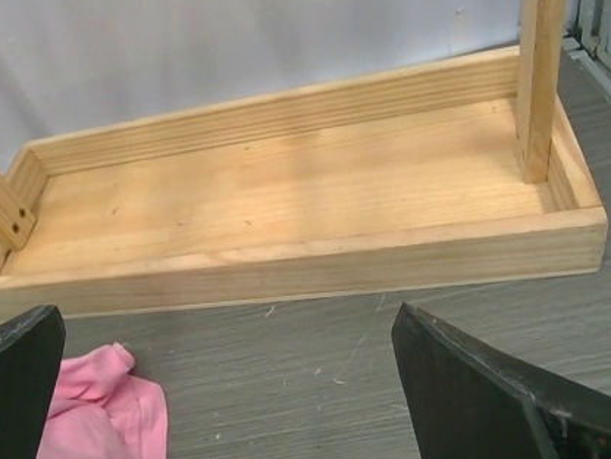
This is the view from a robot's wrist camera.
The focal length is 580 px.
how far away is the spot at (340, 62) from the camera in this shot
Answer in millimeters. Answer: 703
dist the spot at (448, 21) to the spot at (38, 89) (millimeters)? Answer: 491
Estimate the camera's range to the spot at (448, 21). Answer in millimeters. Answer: 684
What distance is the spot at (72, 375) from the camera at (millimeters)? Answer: 396
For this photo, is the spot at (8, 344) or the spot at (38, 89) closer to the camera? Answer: spot at (8, 344)
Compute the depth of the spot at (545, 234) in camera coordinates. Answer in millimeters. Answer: 416
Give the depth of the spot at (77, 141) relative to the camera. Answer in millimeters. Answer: 652
